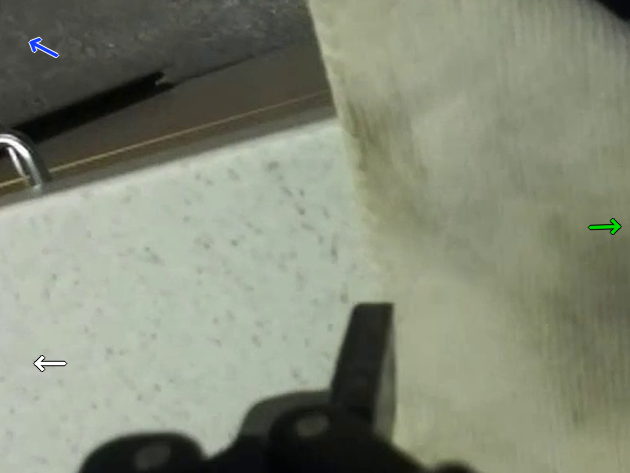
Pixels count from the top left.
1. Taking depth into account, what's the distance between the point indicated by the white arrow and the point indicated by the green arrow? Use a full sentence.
Between the point indicated by the white arrow and the point indicated by the green arrow, the distance is 188 millimetres.
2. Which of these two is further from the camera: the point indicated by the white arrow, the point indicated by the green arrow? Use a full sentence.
Of the point indicated by the white arrow and the point indicated by the green arrow, the one farther from the camera is the point indicated by the white arrow.
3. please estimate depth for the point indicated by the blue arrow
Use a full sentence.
Measured from the camera, the point indicated by the blue arrow is 1399 millimetres away.
